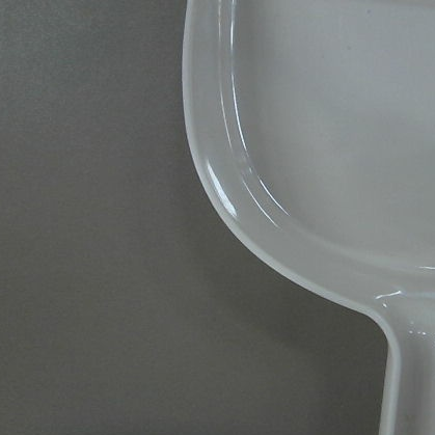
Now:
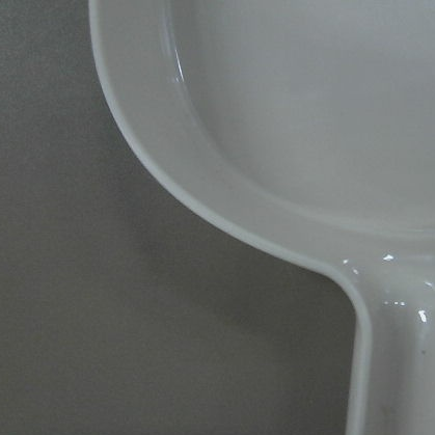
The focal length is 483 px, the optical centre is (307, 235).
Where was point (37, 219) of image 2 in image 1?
[119, 250]
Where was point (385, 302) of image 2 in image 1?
[410, 332]
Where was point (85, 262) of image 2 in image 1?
[158, 286]
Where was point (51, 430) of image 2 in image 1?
[126, 424]
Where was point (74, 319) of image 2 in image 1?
[147, 333]
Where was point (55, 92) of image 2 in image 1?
[136, 146]
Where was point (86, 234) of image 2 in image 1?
[159, 263]
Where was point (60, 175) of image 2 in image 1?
[139, 215]
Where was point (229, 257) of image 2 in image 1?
[277, 286]
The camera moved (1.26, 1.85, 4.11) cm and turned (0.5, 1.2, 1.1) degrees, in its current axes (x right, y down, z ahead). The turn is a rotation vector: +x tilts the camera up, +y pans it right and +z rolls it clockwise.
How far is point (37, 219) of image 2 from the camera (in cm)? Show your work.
In image 1: (119, 250)
Lens distortion: small
Without the rotation = (119, 250) rotated by (-0.5, -1.2, -1.1) degrees = (108, 258)
Disparity in x = 108 - 37 = 71 px
Pixels from centre = 108 - 307 = -199 px
Depth = (focal length * move right - pixels from centre * move ahead) / disparity = (483 * 1.26 - (-199) * 4.11) / 71 = (608.58 - (-817.89)) / 71 = 1426.47 / 71 = 20.1 cm
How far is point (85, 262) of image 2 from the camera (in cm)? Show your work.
In image 1: (158, 286)
Lens distortion: small
Without the rotation = (158, 286) rotated by (-0.5, -1.2, -1.1) degrees = (148, 294)
Disparity in x = 148 - 85 = 63 px
Pixels from centre = 148 - 307 = -159 px
Depth = (focal length * move right - pixels from centre * move ahead) / disparity = (483 * 1.26 - (-159) * 4.11) / 63 = (608.58 - (-653.49)) / 63 = 1262.07 / 63 = 20.0 cm
